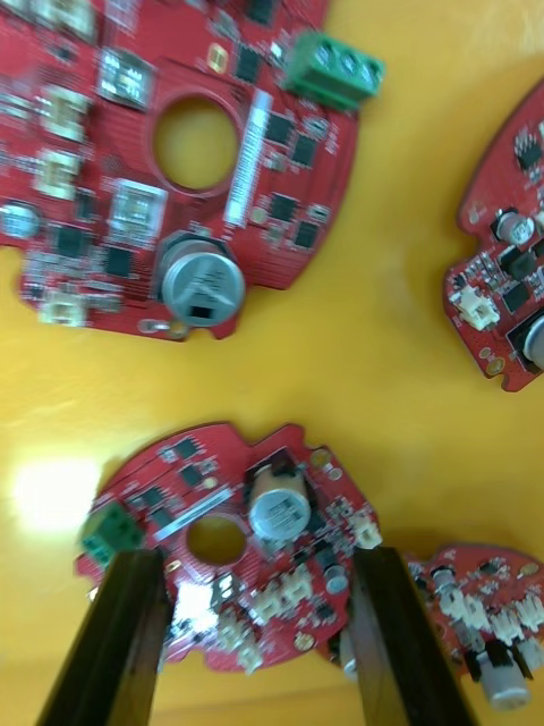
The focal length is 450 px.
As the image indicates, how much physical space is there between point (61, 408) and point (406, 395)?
10.0 cm

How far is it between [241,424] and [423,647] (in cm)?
7.2

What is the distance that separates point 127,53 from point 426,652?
0.395 ft

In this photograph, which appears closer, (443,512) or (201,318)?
(201,318)

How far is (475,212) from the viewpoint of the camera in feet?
0.334

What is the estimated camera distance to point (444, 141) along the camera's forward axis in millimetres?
107

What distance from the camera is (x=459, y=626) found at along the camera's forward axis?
0.540 ft

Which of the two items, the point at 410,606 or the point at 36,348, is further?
the point at 36,348

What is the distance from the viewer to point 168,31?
8.5 cm

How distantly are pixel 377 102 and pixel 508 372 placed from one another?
81 millimetres

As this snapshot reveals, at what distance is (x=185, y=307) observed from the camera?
3.67 inches

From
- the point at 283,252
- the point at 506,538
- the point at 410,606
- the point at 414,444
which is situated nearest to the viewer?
the point at 410,606

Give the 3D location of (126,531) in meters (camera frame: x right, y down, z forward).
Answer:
(-0.040, 0.053, 0.132)

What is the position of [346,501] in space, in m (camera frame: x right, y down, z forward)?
(0.026, 0.046, 0.138)

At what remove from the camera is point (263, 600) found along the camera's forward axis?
143 mm

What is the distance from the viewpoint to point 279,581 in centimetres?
14.3

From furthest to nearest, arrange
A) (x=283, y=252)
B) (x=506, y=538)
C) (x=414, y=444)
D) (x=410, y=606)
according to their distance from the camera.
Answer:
(x=506, y=538) > (x=414, y=444) > (x=283, y=252) > (x=410, y=606)

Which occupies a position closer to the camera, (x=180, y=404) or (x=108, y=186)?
(x=108, y=186)

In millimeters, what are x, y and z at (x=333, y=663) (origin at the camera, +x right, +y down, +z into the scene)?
(29, 122, 173)

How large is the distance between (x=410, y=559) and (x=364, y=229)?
113 mm

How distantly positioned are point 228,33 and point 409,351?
9.0cm

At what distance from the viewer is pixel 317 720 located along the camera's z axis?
0.192m

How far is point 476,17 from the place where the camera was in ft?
0.320
